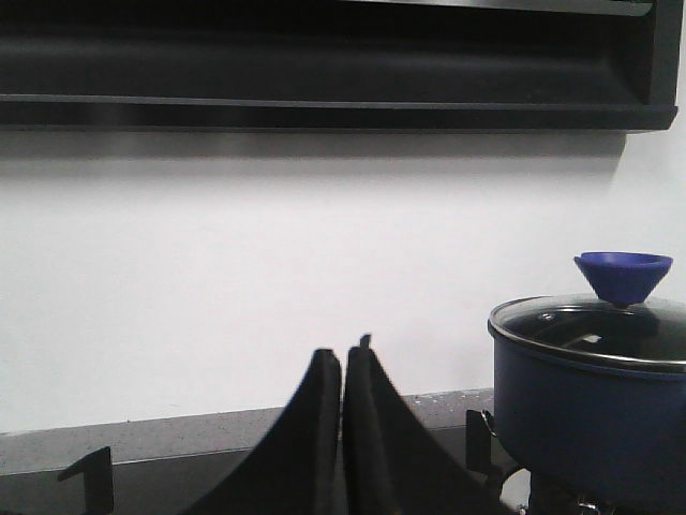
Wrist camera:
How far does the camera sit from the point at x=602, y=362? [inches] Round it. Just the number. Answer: 11
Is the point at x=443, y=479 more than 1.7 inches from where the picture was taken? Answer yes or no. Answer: yes
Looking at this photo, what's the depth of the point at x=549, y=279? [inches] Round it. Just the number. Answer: 25
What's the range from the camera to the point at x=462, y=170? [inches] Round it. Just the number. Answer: 24
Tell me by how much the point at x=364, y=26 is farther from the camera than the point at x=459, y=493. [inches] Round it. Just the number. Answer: 19
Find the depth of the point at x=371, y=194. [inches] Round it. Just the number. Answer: 23
